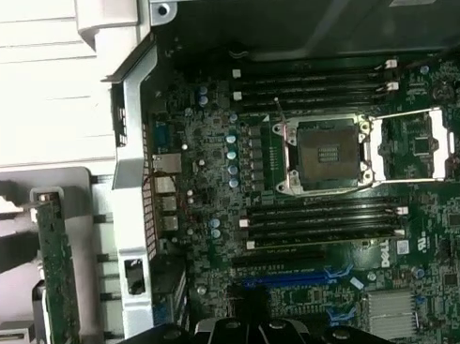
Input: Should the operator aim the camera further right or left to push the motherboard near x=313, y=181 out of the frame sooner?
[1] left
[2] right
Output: [1] left
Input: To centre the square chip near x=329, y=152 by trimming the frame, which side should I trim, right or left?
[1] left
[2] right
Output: [1] left
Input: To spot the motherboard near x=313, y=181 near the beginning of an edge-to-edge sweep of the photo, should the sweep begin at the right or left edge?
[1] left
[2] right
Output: [2] right
